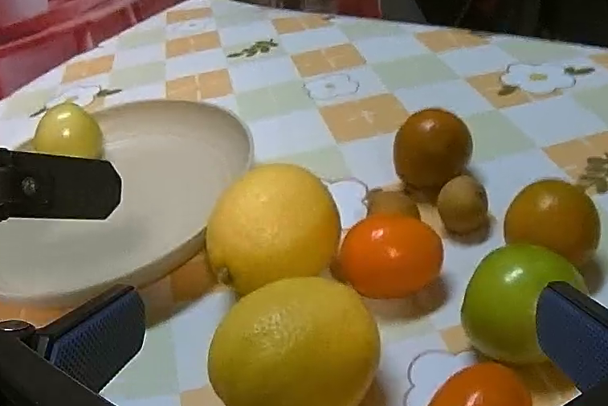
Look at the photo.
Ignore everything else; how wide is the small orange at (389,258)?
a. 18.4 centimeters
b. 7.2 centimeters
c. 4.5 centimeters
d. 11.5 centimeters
c.

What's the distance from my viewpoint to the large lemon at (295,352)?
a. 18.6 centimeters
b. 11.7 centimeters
a.

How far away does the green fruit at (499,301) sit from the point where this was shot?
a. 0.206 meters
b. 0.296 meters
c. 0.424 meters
a.

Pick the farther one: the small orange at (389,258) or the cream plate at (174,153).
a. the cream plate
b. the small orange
a.

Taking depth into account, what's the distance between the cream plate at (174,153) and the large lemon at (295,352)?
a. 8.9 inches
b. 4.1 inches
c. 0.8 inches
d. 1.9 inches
a.

